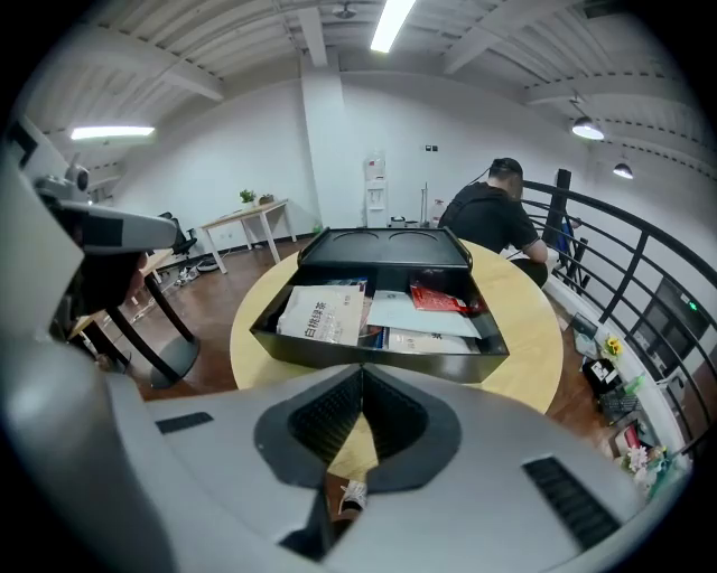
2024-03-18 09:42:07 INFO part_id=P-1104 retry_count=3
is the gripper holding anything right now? no, it's empty
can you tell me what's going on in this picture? a gripper faces an open dark box of packets on a round table, with a person in black sitting behind it in a white-walled room with a railing.
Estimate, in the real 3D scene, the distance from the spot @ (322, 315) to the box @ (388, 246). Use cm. 14.3 centimeters
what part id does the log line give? P-1104
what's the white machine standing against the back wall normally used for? it looks like a water dispenser, which is used for getting drinking water.
